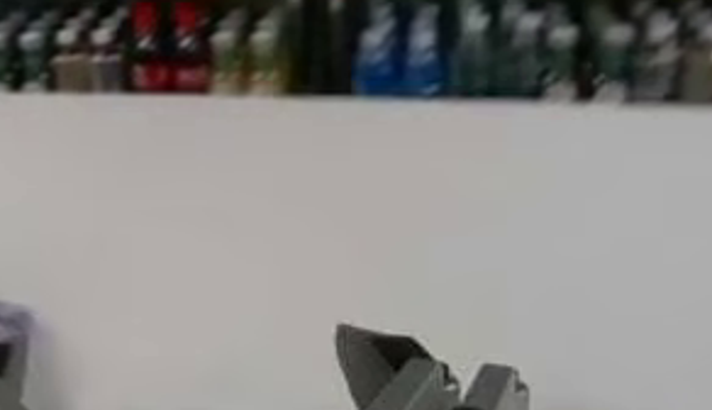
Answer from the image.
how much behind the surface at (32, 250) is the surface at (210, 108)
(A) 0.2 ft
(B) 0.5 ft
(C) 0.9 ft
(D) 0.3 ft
B
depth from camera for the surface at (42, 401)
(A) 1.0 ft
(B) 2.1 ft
A
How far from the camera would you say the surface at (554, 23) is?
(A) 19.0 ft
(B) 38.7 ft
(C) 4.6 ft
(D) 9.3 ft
C
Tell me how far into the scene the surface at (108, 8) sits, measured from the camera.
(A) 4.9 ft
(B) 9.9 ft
A
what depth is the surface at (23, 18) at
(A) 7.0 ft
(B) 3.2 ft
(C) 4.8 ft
C
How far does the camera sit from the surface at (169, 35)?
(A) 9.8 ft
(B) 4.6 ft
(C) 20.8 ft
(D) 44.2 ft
B
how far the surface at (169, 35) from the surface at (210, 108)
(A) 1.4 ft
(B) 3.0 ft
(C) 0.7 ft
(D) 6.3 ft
B
